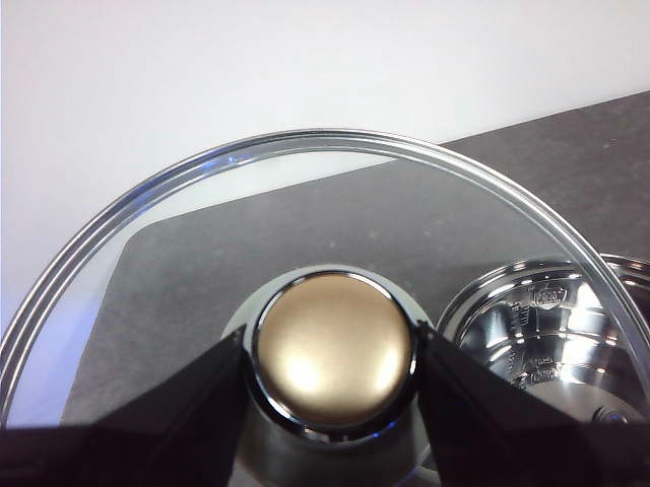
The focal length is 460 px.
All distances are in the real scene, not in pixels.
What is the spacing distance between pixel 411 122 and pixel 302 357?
0.759 meters

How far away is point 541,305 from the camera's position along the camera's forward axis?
0.419 metres

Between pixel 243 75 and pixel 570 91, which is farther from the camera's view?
pixel 570 91

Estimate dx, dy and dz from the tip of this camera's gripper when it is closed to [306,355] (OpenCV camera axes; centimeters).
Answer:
(-0.7, -0.4, -1.8)

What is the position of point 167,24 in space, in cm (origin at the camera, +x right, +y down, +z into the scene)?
(-24.3, -32.3, 68.2)

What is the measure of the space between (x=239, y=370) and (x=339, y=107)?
2.362 ft

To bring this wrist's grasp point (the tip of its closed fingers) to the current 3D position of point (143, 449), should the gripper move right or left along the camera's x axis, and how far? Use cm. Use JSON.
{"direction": "left", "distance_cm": 2.9}

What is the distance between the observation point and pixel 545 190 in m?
0.702

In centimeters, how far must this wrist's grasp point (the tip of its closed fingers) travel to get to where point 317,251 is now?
59.2

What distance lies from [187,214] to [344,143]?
2.490ft

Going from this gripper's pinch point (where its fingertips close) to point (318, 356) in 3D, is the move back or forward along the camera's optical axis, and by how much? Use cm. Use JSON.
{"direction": "back", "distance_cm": 1.9}

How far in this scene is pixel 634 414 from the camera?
415mm

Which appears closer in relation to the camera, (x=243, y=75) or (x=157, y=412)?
(x=157, y=412)

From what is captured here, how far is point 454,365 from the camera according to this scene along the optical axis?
101 millimetres

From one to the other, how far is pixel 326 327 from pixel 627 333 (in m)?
0.113

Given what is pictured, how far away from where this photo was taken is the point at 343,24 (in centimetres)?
70.8

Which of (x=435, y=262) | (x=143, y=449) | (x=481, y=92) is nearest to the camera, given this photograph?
(x=143, y=449)

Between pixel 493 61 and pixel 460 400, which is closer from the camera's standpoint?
pixel 460 400

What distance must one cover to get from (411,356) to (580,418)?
0.402m

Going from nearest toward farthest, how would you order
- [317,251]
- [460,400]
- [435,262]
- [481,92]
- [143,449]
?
1. [143,449]
2. [460,400]
3. [435,262]
4. [317,251]
5. [481,92]

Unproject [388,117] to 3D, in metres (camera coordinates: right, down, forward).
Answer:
(0.097, -0.220, 0.800)

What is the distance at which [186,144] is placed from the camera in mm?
783

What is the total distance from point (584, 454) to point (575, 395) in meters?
0.450

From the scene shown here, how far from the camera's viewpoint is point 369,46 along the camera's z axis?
28.73 inches

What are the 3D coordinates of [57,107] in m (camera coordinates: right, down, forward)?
(-0.429, -0.214, 0.723)

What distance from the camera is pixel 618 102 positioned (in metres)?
0.842

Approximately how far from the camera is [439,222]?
70.3 cm
